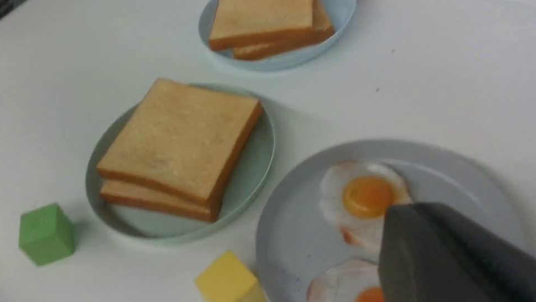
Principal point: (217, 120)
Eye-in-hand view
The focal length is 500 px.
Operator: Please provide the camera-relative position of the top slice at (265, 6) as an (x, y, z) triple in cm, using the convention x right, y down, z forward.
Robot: 5.4, -12.9, 57.2
